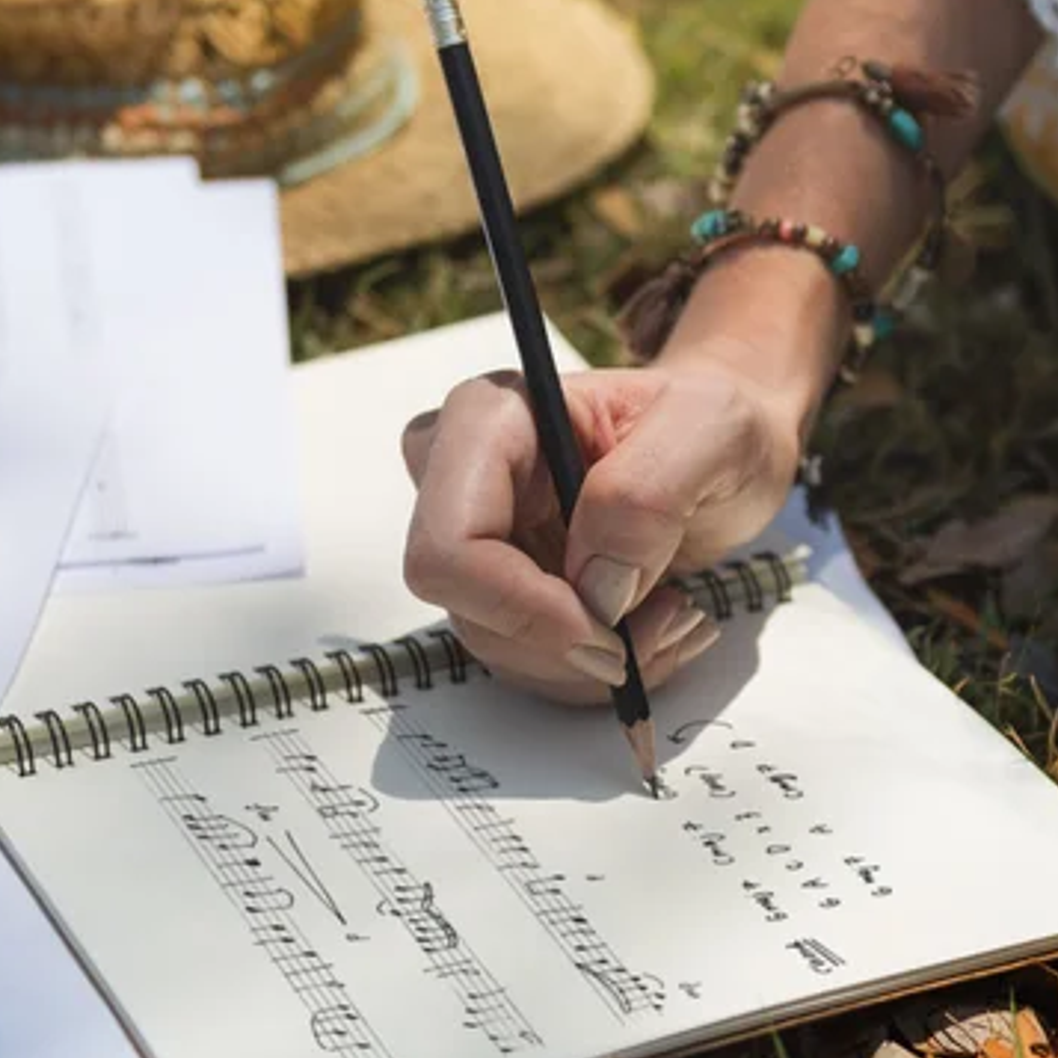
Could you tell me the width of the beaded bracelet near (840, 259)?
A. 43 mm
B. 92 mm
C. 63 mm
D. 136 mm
C. 63 mm
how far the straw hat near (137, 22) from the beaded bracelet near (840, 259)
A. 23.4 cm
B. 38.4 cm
A. 23.4 cm
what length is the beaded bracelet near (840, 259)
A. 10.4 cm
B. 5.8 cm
A. 10.4 cm
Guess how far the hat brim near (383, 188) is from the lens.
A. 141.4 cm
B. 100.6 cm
B. 100.6 cm
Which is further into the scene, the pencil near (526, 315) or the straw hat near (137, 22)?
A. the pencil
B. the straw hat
B. the straw hat
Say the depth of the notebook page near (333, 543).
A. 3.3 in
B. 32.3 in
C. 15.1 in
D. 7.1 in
B. 32.3 in
